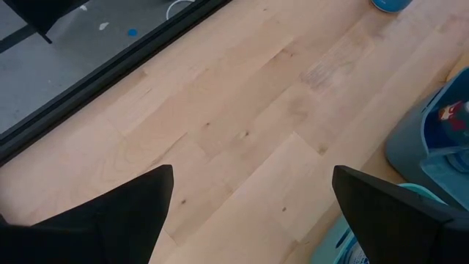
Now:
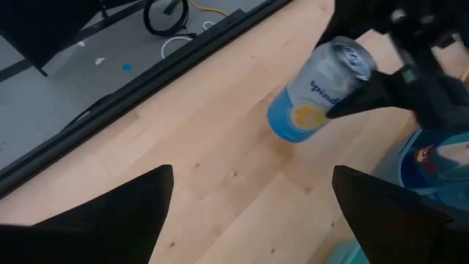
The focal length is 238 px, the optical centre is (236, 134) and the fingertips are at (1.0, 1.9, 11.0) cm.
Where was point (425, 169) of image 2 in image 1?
[450, 127]
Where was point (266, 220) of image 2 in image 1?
[278, 179]
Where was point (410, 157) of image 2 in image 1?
[434, 115]
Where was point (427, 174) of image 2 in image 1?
[452, 132]
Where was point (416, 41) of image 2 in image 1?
out of view
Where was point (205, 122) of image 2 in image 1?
[215, 80]
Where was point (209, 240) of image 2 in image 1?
[221, 198]
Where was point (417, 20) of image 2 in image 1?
out of view
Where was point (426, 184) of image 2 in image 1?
[451, 143]
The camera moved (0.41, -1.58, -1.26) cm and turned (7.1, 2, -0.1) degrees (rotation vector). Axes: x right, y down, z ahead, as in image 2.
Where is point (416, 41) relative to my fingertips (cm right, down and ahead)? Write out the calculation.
Match in image 1: out of view, so can't triangulate
Estimated depth ~ 17.1 cm
Right of the camera ~ 13.1 cm
Down from the camera ~ -6.8 cm
From the fingertips = (right, down, depth) - fingertips = (13.1, -6.8, 17.1) - (1.0, 1.9, 11.0) = (12.1, -8.7, 6.1) cm
If I closed now, would that point be between the fingertips? no
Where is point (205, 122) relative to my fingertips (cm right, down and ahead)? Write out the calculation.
Match in image 1: (215, 80)
Lens distortion: small
With the camera's turn undone = (215, 80) rotated by (-7.1, -2, 0.1) degrees = (207, 110)
Parallax in y = 110 - 122 = -12 px
Pixels from centre = 110 - 134 = -24 px
Depth = (focal length * move down - pixels from centre * move ahead) / parallax = (238 * (-1.58) - (-24) * (-1.26)) / (-12) = (-376.04 - 30.24) / (-12) = -406.28 / (-12) = 33.9 cm
Right of the camera = (x - centre x) * depth / focal length = (205 - 236) * 33.9 / 238 = -4.4 cm
Down from the camera = (y - centre y) * depth / focal length = (122 - 134) * 33.9 / 238 = -1.7 cm
From the fingertips = (right, down, depth) - fingertips = (-4.4, -1.7, 33.9) - (1.0, 1.9, 11.0) = (-5.4, -3.6, 22.9) cm
If I closed now, would that point be between the fingertips? no
